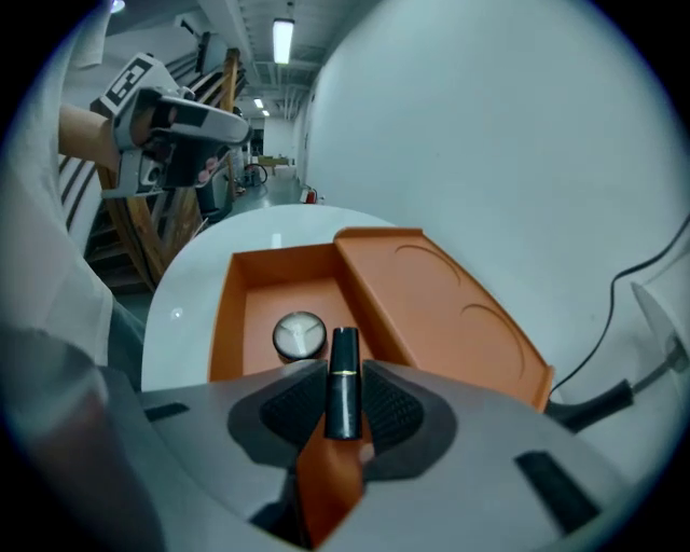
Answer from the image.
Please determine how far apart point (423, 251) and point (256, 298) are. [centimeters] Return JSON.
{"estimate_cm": 21.6}

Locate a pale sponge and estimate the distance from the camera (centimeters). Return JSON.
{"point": null, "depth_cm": null}

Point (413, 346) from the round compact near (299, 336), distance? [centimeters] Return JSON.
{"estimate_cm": 9.4}

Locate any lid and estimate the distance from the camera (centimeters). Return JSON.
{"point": [431, 302], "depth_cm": 13.3}

